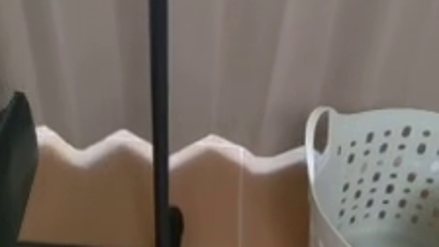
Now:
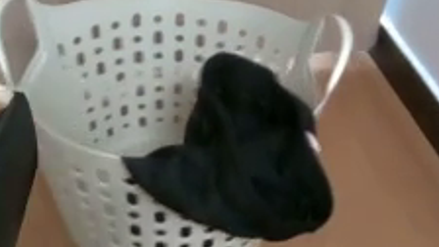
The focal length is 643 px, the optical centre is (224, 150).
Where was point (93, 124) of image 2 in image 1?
[342, 211]
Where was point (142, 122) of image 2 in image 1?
[381, 215]
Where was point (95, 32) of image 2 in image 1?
[369, 137]
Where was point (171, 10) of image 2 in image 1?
out of view
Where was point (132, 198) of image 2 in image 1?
out of view
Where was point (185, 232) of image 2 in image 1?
out of view
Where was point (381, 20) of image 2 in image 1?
out of view
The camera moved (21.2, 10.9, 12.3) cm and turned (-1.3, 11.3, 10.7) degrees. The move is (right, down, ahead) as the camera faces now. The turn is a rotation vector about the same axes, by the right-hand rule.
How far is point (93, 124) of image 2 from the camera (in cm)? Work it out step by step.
Same point in image 1: (342, 211)
Lens distortion: small
With the camera's turn undone = (342, 211) rotated by (1.3, -11.3, -10.7) degrees = (222, 185)
Shift in x = 222 − 93 = 129 px
Pixels from centre = 222 − 224 = -2 px
Depth = (focal length × move right − pixels from centre × move ahead) / shift = (643 × 21.2 − (-2) × 12.3) / 129 = (13631.6 − (-24.6)) / 129 = 13656.2 / 129 = 105.9 cm
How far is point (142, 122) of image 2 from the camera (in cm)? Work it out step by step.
Same point in image 1: (381, 215)
Lens distortion: small
With the camera's turn undone = (381, 215) rotated by (1.3, -11.3, -10.7) degrees = (259, 181)
Shift in x = 259 − 142 = 117 px
Pixels from centre = 259 − 224 = 35 px
Depth = (focal length × move right − pixels from centre × move ahead) / shift = (643 × 21.2 − 35 × 12.3) / 117 = (13631.6 − 430.5) / 117 = 13201.1 / 117 = 112.8 cm
